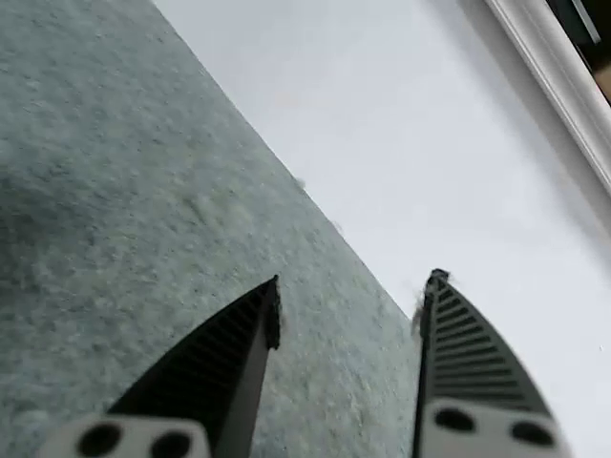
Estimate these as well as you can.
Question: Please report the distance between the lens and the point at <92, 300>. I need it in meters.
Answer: 0.208m.

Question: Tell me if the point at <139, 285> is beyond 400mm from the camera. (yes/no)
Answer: no

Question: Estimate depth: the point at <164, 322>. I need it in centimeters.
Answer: 23.3cm, roughly.

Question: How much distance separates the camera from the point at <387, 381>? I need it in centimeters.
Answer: Maybe 38.6cm.

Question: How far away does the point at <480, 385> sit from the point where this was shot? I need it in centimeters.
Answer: Depth: 8.3cm.

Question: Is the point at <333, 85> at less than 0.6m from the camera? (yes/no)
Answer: yes

